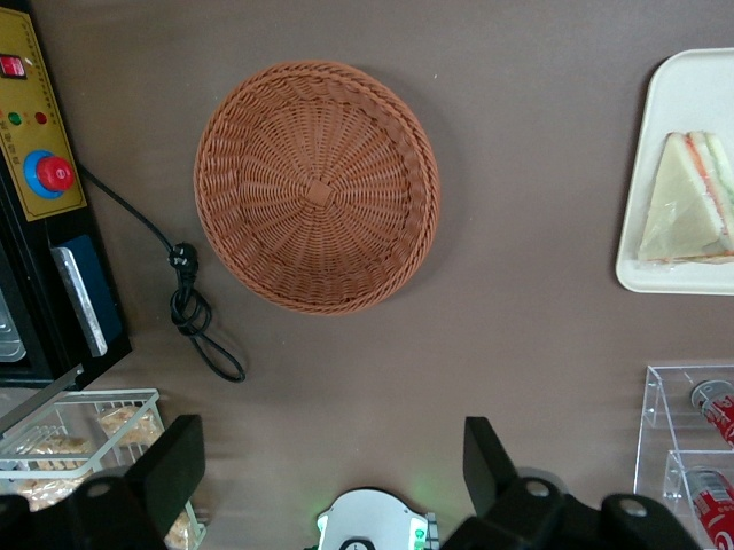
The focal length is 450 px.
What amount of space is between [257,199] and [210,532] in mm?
650

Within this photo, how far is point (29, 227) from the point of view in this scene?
0.515 metres

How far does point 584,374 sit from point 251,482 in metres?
0.568

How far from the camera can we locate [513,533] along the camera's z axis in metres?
0.085

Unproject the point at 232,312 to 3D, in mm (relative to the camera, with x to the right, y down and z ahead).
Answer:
(-201, 45, 648)

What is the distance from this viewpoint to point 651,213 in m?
0.505

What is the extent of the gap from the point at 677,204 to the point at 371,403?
466 mm

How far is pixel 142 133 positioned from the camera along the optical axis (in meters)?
0.571

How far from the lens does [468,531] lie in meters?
0.084

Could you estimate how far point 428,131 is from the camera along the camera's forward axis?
518 millimetres

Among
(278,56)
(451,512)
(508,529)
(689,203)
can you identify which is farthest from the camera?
(451,512)

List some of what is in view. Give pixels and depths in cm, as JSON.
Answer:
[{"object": "empty basket", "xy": [318, 186], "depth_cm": 54.4}]

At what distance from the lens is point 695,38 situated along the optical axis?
1.477ft

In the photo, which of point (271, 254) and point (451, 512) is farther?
point (451, 512)

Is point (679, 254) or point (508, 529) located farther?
point (679, 254)

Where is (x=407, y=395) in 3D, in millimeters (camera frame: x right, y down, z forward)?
(55, 169, 656)

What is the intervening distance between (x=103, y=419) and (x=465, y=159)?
67.8 cm

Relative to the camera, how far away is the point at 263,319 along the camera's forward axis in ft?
2.114
